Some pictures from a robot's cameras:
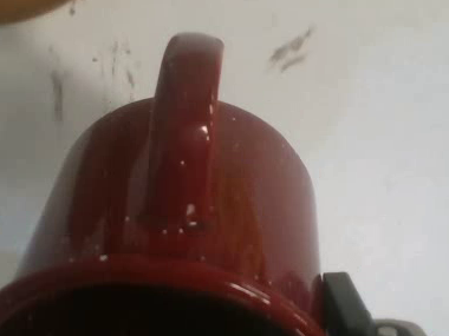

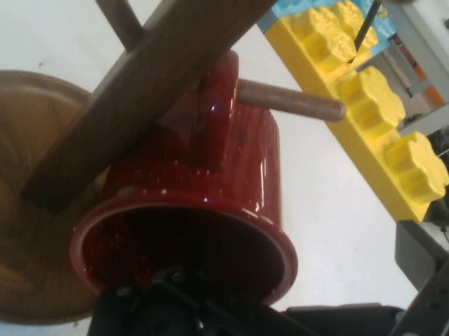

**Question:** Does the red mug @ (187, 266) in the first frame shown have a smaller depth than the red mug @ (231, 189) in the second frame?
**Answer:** Yes

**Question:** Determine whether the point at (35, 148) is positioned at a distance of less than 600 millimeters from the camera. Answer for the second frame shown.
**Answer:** Yes

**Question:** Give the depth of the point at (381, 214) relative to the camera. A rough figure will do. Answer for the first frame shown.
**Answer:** About 356 millimeters

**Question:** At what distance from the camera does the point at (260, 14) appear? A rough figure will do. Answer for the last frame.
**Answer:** About 133 millimeters

